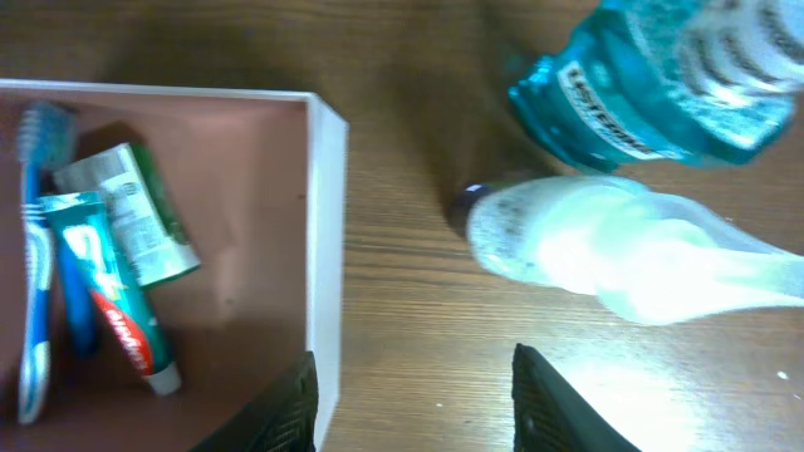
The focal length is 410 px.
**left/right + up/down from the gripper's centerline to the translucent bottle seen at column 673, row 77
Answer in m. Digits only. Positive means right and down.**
[0.086, -0.061]

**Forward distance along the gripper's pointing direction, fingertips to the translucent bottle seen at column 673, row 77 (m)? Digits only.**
0.064

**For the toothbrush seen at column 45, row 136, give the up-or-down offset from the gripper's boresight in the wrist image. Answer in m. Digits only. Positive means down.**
-0.023

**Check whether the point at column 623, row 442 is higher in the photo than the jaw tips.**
no

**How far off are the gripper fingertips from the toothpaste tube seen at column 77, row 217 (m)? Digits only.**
0.216

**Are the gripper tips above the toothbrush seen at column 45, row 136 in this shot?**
no

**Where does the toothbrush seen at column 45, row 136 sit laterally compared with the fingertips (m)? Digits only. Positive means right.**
-0.199

